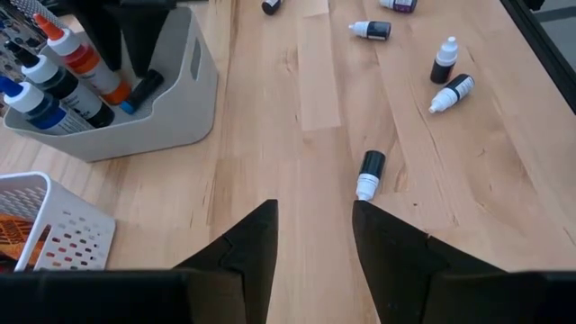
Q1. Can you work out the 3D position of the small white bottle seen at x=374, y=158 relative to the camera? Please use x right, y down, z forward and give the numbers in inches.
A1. [2.9, -0.2, 10.0]

